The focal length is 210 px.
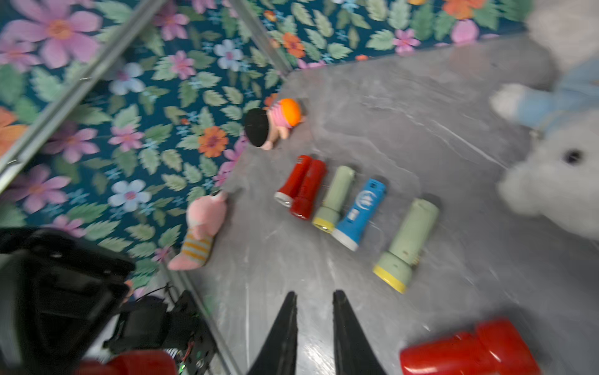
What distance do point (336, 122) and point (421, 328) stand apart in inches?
16.39

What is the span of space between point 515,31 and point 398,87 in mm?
200

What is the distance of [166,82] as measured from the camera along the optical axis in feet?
1.951

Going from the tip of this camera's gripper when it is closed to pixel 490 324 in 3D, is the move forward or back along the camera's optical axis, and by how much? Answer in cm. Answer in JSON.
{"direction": "forward", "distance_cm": 12.0}

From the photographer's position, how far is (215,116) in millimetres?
703

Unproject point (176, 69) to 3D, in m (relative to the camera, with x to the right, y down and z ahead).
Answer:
(-0.383, -0.304, 0.603)

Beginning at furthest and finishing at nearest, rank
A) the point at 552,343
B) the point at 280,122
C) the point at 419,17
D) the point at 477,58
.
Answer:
the point at 280,122 → the point at 419,17 → the point at 477,58 → the point at 552,343

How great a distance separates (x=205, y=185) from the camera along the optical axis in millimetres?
729

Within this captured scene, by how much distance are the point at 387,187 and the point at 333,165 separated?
0.132m

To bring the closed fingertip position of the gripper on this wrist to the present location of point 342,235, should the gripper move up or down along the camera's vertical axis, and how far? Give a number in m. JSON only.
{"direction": "down", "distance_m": 0.027}

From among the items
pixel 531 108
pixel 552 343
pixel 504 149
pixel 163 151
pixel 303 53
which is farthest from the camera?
pixel 303 53

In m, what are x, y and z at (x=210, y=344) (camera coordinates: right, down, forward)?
(-0.198, 0.302, 0.421)

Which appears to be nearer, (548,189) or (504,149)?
(548,189)

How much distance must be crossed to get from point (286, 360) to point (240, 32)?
85.4 cm

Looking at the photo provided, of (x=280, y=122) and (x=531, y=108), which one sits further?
(x=280, y=122)

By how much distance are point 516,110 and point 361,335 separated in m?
0.346

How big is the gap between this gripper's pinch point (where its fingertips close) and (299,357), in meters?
0.312

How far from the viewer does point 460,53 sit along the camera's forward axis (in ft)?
1.380

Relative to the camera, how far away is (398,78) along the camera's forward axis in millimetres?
483

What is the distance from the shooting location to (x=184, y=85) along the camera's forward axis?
626 millimetres

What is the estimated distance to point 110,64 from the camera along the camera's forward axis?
1.607 feet

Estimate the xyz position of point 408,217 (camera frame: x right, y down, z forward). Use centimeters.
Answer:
(14.7, 4.8, 31.3)

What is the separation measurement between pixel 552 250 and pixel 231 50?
85.1cm

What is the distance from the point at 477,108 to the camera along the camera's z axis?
35.2 cm

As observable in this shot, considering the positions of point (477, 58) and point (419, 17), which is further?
point (419, 17)

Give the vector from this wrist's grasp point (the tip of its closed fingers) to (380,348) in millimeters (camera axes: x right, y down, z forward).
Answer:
(93, 155, 184)

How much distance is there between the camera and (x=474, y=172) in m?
0.312
